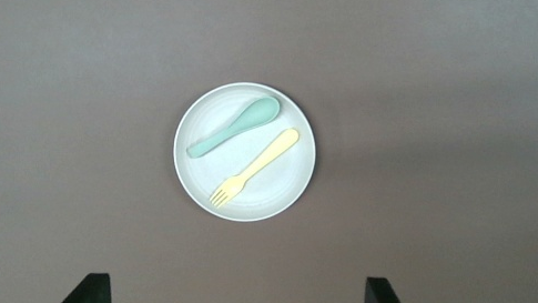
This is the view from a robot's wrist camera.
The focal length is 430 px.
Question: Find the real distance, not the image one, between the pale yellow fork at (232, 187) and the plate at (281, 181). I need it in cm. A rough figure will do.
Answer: Around 7 cm.

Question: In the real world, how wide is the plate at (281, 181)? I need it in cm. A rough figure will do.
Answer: Around 20 cm.

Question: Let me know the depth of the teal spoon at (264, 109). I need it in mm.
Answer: Around 599 mm.

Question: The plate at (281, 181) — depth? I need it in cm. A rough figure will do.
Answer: Around 63 cm.

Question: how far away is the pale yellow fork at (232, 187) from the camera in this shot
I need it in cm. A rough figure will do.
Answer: Around 63 cm.

